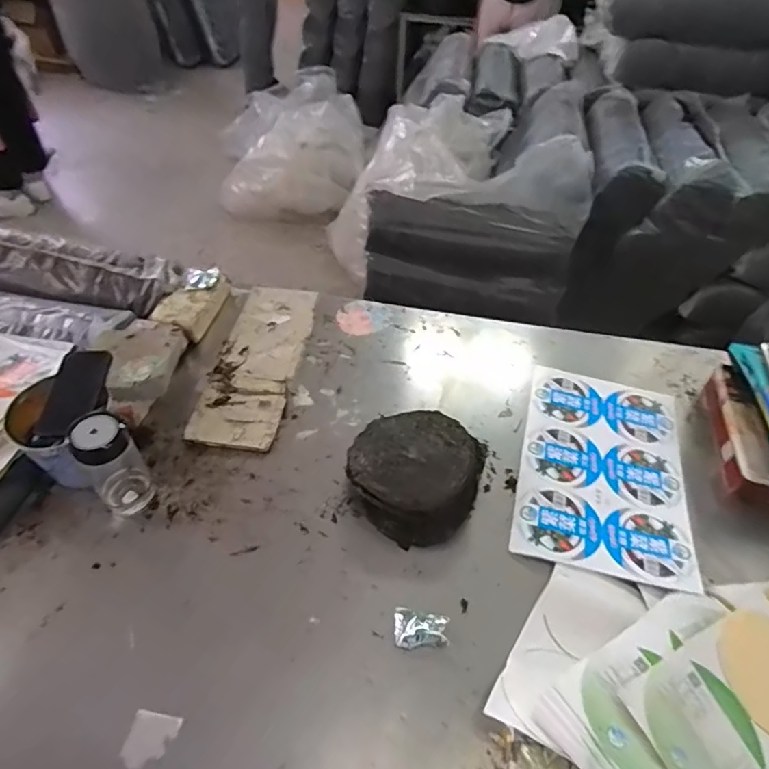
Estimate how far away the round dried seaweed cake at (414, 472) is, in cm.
87.8
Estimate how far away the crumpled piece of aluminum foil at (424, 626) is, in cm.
74.7
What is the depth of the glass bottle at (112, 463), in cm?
81.4
